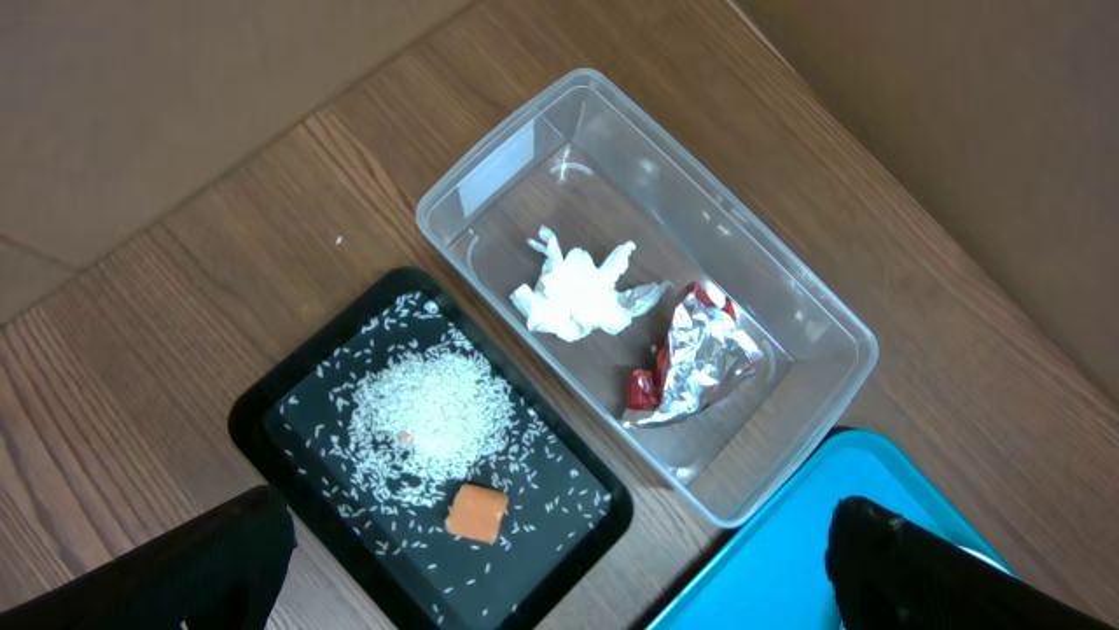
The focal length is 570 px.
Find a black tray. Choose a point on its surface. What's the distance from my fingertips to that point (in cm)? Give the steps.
Where the fingertips would meet: at (555, 517), depth ~ 9.5 cm
Black tray: at (511, 578), depth ~ 44.7 cm
Forward = object depth - fingertip depth = 44.7 - 9.5 = 35.2 cm
Right of the fingertips ~ -3.8 cm
Down from the fingertips ~ 17.3 cm
Distance = sqrt(forward**2 + right**2 + down**2) = sqrt(35.2**2 + (-3.8)**2 + 17.3**2) = 39.4 cm
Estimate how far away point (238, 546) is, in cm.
8.0
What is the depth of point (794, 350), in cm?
49.7
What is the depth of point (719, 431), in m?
0.489
